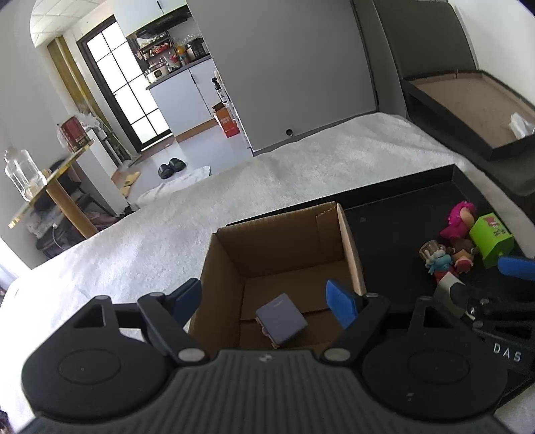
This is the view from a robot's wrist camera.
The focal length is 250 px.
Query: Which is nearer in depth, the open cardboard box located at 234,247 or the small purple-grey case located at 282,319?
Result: the small purple-grey case
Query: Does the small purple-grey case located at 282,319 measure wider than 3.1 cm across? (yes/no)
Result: yes
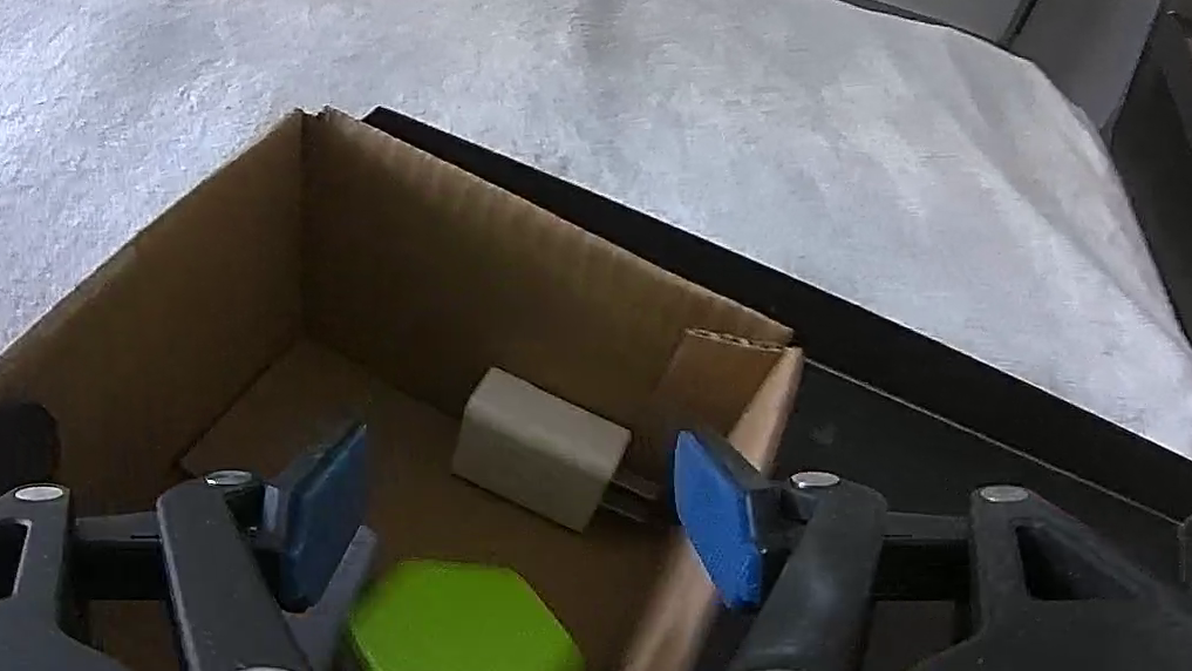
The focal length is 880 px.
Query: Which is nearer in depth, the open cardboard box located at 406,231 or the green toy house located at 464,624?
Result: the green toy house
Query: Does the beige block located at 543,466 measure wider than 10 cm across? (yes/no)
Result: no
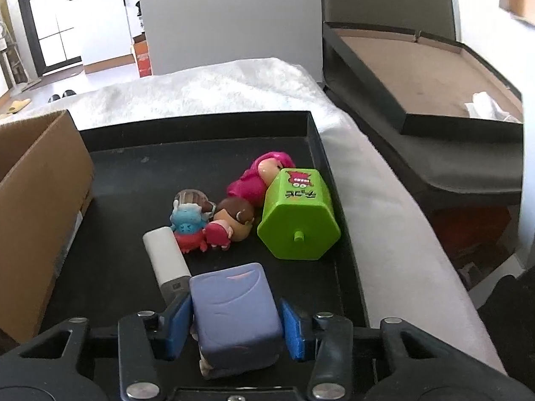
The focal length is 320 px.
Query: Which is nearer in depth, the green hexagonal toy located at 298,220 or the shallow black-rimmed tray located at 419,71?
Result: the green hexagonal toy
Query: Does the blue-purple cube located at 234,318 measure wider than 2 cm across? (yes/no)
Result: yes
